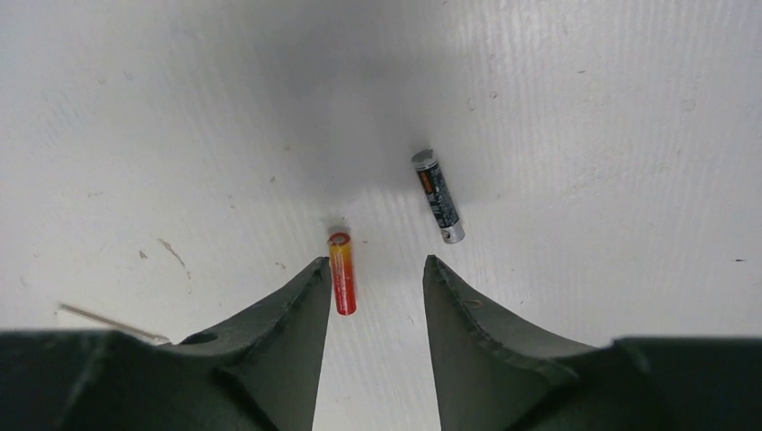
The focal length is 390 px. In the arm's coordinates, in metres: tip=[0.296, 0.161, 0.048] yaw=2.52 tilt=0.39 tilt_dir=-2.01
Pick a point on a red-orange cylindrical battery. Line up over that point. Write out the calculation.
Red-orange cylindrical battery: at (340, 247)
Spot straight below the gripper: (384, 222)
Gap right in the picture ≈ -0.020 m
Gap up in the picture ≈ -0.011 m
Picture right, in the arm's axes = (cos(yaw), sin(yaw)) = (cos(2.52), sin(2.52)) = (-0.813, 0.582)
Picture up, in the arm's axes = (-sin(yaw), cos(yaw)) = (-0.582, -0.813)
Move = gap right × picture right + gap up × picture up = -0.020 × (-0.813, 0.582) + (-0.011) × (-0.582, -0.813) = (0.023, -0.003) m
Target = tip + move = (0.296, 0.161) + (0.023, -0.003) = (0.319, 0.158) m
Length of the move = √(0.023² + (-0.003)²) = 0.023 m
Lined up to begin with (within 0.02 m)? 0.023 ≥ 0.02, so no
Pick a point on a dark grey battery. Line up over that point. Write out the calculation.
Dark grey battery: at (424, 161)
Spot straight below the gripper: (384, 222)
Gap right in the picture ≈ 0.017 m
Gap up in the picture ≈ 0.033 m
Picture right, in the arm's axes = (cos(yaw), sin(yaw)) = (cos(2.52), sin(2.52)) = (-0.813, 0.582)
Picture up, in the arm's axes = (-sin(yaw), cos(yaw)) = (-0.582, -0.813)
Move = gap right × picture right + gap up × picture up = 0.017 × (-0.813, 0.582) + 0.033 × (-0.582, -0.813) = (-0.033, -0.017) m
Target = tip + move = (0.296, 0.161) + (-0.033, -0.017) = (0.263, 0.144) m
Length of the move = √((-0.033)² + (-0.017)²) = 0.037 m
Lined up to begin with (within 0.02 m)? 0.037 ≥ 0.02, so no
